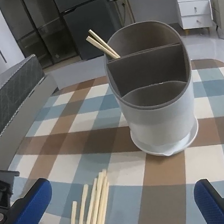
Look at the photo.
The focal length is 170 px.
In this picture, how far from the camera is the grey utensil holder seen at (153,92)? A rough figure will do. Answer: about 21 cm
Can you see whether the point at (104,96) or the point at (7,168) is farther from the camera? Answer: the point at (7,168)
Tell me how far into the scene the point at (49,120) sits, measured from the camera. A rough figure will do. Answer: about 46 cm
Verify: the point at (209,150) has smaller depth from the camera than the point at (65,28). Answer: yes
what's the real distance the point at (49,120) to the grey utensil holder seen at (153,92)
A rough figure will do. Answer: about 34 cm
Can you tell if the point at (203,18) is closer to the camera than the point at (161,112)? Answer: no
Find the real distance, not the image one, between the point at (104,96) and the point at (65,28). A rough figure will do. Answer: about 170 cm
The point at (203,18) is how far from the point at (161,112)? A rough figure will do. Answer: about 178 cm
